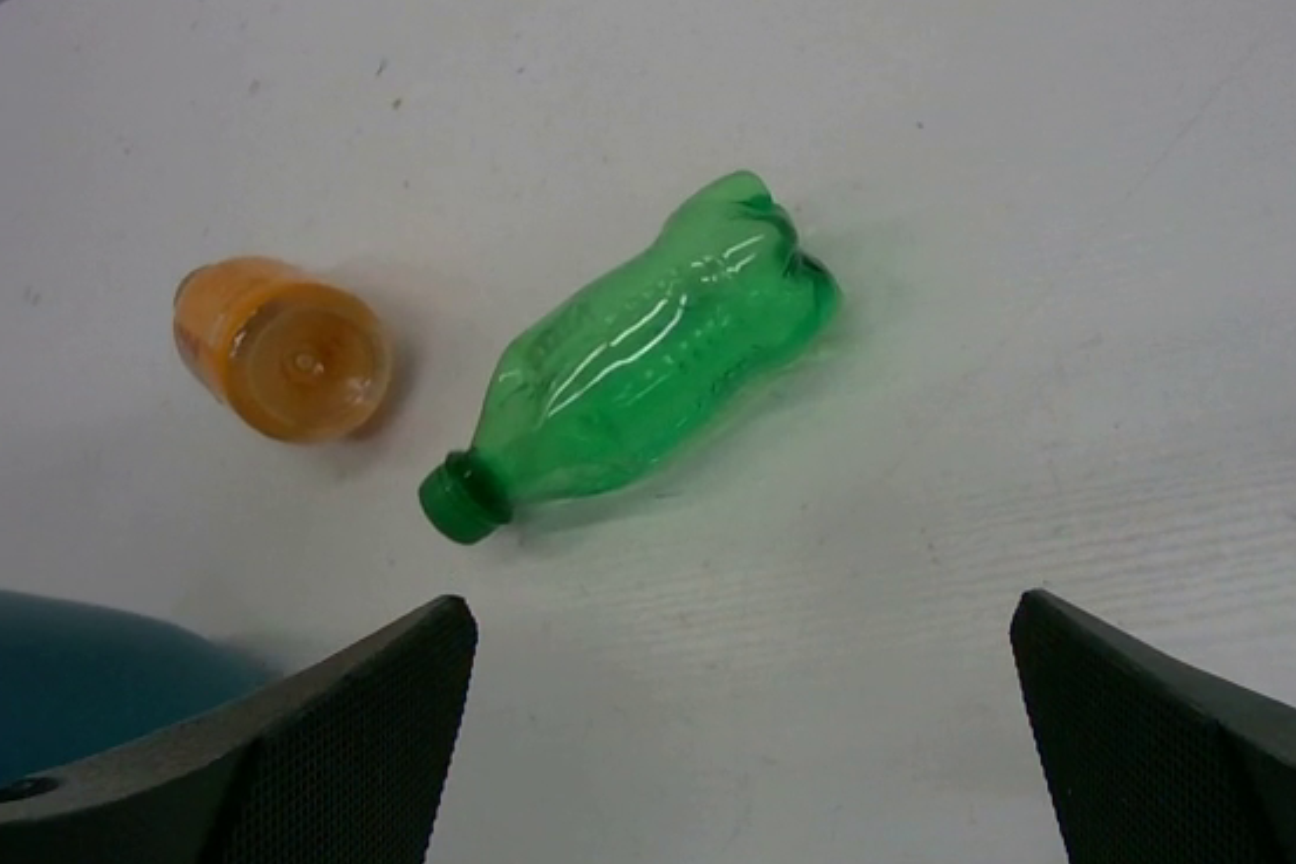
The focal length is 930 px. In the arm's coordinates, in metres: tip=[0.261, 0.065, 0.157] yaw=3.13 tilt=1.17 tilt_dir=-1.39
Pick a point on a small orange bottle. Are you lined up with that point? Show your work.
Small orange bottle: pixel (282, 347)
Going straight down, the gripper lands at: (944, 654)
Error right in the image ≈ -0.225 m
Error up in the image ≈ 0.112 m
Image right, in the arm's axes = (cos(yaw), sin(yaw)) = (cos(3.13), sin(3.13)) = (-1.000, 0.012)
Image up, in the arm's axes = (-sin(yaw), cos(yaw)) = (-0.012, -1.000)
Move = error right × image right + error up × image up = -0.225 × (-1.000, 0.012) + 0.112 × (-0.012, -1.000) = (0.224, -0.115) m
New position = tip + move = (0.261, 0.065) + (0.224, -0.115) = (0.485, -0.050) m
Length of the move = √(0.224² + (-0.115)²) = 0.252 m
Lined up (within 0.02 m)? 0.252 ≥ 0.02, so no
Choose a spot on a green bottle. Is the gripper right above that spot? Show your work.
Green bottle: pixel (652, 364)
Going straight down, the gripper lands at: (944, 654)
Error right in the image ≈ -0.079 m
Error up in the image ≈ 0.090 m
Image right, in the arm's axes = (cos(yaw), sin(yaw)) = (cos(3.13), sin(3.13)) = (-1.000, 0.012)
Image up, in the arm's axes = (-sin(yaw), cos(yaw)) = (-0.012, -1.000)
Move = error right × image right + error up × image up = -0.079 × (-1.000, 0.012) + 0.090 × (-0.012, -1.000) = (0.078, -0.091) m
New position = tip + move = (0.261, 0.065) + (0.078, -0.091) = (0.339, -0.026) m
Length of the move = √(0.078² + (-0.091)²) = 0.120 m
Lined up (within 0.02 m)? 0.120 ≥ 0.02, so no
